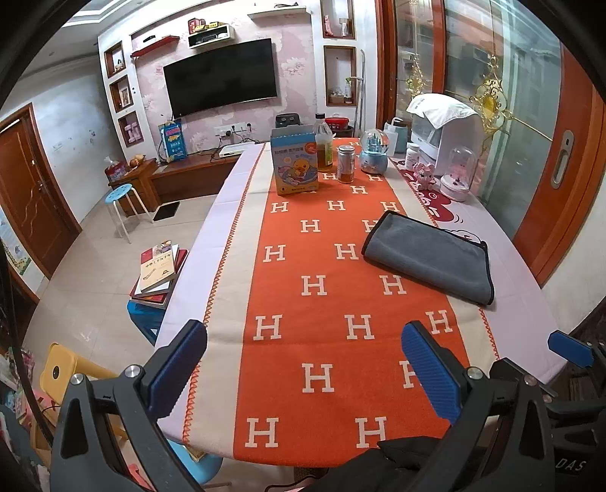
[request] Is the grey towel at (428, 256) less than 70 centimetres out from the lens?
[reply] yes
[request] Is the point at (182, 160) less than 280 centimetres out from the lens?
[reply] yes
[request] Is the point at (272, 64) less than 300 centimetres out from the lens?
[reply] yes
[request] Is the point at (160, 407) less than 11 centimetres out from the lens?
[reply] yes
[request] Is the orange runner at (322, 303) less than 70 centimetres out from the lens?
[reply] yes
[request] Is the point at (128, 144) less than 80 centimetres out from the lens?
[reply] no
